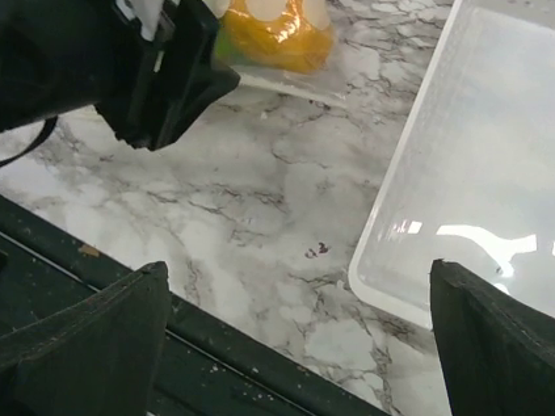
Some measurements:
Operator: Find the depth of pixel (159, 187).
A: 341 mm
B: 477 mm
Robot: B
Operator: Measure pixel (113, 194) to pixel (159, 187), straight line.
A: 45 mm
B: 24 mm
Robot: A
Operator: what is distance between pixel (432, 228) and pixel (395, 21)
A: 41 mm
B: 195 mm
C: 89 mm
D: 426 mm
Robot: B
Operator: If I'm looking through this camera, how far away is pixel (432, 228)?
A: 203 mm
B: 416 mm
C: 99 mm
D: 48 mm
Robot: B
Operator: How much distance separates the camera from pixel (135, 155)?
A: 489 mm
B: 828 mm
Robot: A
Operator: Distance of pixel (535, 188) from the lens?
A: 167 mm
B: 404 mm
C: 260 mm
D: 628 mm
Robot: B
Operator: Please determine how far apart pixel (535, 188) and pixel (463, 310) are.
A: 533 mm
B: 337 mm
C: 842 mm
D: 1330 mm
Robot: B
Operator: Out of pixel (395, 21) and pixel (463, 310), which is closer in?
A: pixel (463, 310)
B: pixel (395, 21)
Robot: A
